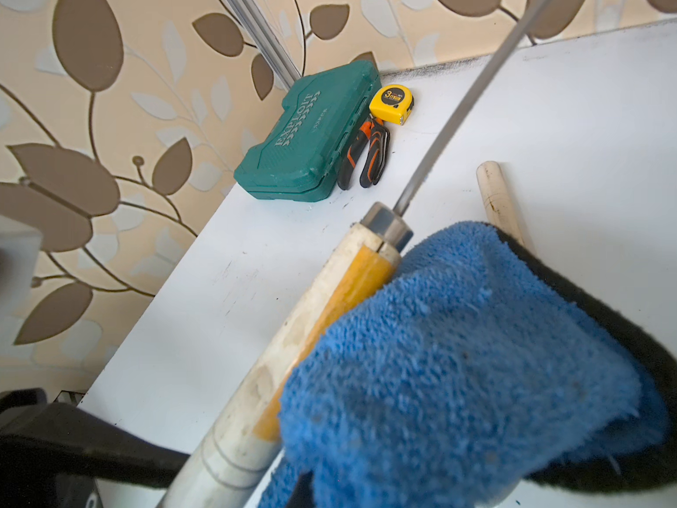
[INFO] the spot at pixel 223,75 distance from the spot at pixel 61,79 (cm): 25.3
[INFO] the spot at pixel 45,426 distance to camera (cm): 11.8
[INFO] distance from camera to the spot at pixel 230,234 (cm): 53.3
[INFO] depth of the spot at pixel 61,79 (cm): 47.5
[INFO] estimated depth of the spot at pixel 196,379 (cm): 39.7
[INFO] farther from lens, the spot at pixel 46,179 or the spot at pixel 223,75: spot at pixel 223,75
